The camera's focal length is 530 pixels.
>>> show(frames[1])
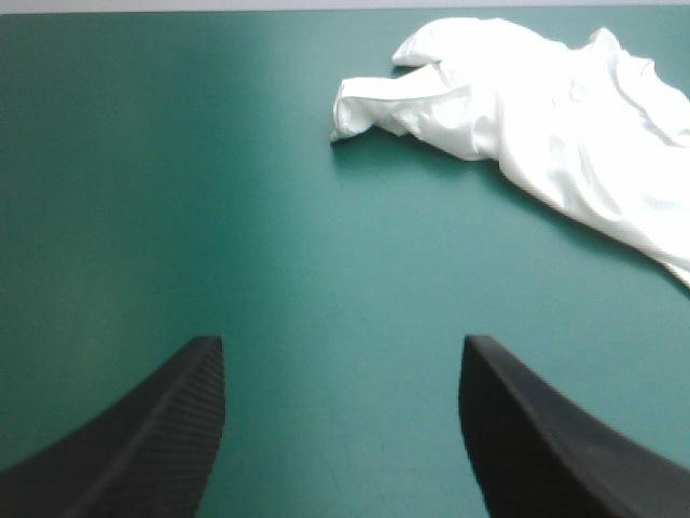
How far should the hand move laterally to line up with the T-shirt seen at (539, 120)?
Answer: Right: 0.179 m
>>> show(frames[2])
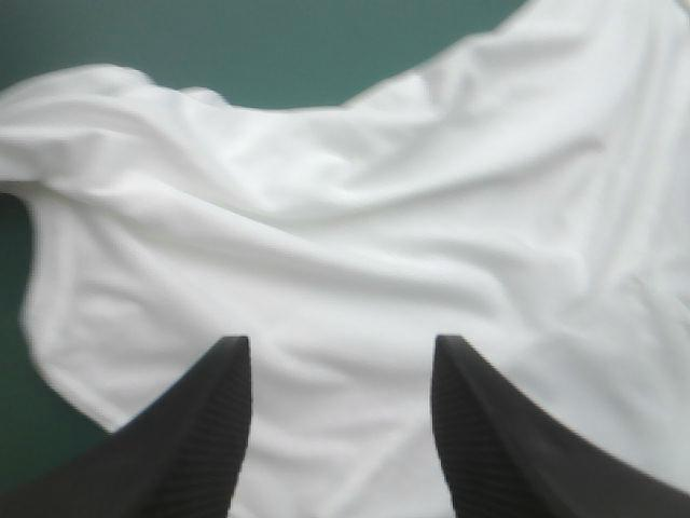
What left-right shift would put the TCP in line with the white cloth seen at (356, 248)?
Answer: Right: 0.010 m
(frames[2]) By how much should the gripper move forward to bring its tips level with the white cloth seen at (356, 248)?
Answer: 0.197 m
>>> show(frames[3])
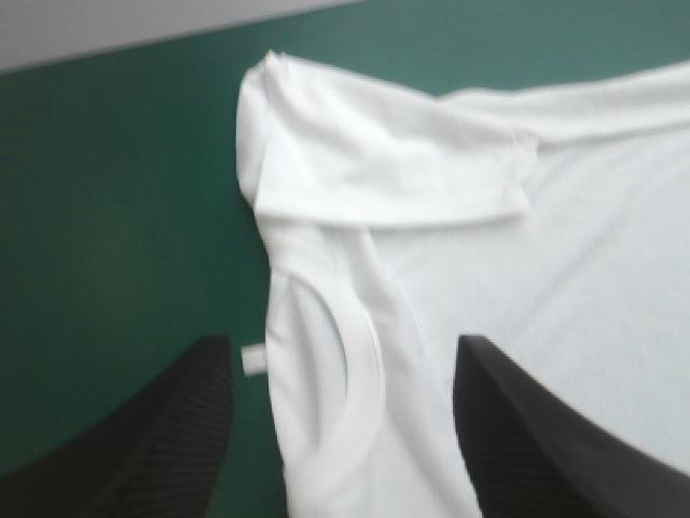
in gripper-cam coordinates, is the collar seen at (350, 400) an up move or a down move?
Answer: Down
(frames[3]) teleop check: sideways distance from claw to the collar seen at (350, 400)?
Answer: Right: 0.006 m
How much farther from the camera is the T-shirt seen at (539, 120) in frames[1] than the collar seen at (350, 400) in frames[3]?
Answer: 0.154 m
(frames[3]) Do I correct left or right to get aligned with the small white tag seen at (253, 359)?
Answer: Left
